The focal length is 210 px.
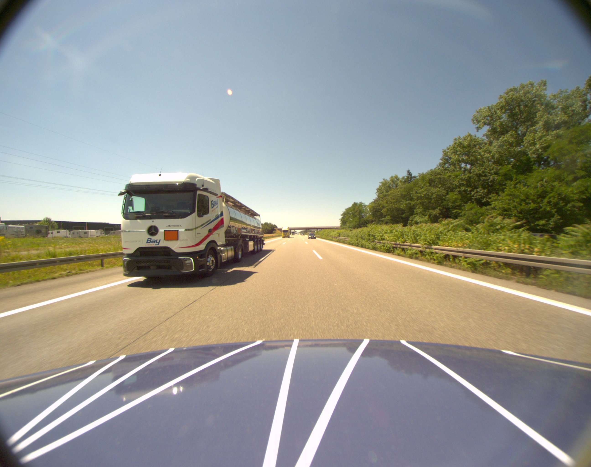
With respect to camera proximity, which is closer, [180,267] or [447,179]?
[180,267]

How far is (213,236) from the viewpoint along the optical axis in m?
8.05

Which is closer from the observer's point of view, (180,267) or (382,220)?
(180,267)

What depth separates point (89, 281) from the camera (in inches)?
315

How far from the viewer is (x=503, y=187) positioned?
35824mm

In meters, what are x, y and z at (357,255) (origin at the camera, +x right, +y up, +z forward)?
(4.09, -1.32, 13.86)

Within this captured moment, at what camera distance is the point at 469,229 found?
33.5 feet

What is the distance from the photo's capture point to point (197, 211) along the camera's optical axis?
6898 mm

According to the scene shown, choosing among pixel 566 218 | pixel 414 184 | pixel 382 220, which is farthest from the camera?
pixel 382 220

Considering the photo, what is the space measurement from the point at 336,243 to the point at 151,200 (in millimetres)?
22303

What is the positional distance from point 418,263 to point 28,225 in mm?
66968

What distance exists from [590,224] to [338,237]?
28.3 metres

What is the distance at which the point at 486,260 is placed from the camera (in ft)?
23.0

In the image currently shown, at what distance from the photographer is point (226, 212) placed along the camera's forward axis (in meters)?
10.3

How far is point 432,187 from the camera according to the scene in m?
46.4

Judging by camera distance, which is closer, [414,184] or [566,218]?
[566,218]

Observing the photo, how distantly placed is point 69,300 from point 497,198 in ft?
154

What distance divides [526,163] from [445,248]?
140 ft

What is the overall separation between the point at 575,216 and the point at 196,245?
1815 inches

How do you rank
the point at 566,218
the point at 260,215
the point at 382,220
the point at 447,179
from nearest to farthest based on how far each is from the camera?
the point at 260,215
the point at 566,218
the point at 447,179
the point at 382,220

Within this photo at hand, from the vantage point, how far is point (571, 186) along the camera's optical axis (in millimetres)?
27622

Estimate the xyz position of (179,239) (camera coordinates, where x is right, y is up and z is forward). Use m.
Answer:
(-3.66, -0.10, 6.47)

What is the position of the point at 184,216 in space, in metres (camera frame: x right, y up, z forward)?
(-3.61, 0.64, 6.67)
